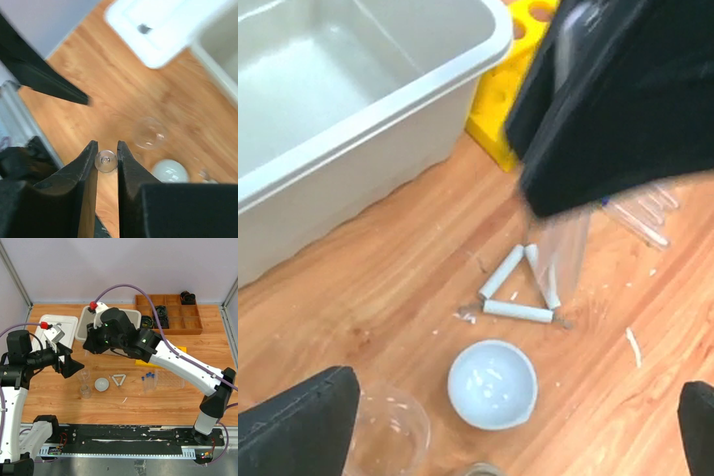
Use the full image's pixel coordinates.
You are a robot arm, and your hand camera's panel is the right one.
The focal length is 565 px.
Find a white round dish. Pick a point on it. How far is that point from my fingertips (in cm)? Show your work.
Where the fingertips would meet: at (515, 385), depth ≈ 14.9 cm
White round dish: at (491, 383), depth ≈ 41.0 cm
Forward = object depth − fingertip depth = 41.0 − 14.9 = 26.1 cm
Right of the fingertips ≈ -1.8 cm
Down from the fingertips ≈ 3.2 cm
Straight-line distance = √(forward² + right² + down²) = √(26.1² + (-1.8)² + 3.2²) = 26.4 cm
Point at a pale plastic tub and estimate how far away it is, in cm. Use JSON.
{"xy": [307, 179], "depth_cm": 32.4}
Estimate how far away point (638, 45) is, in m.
0.098
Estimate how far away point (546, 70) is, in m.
0.119
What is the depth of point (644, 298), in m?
0.479
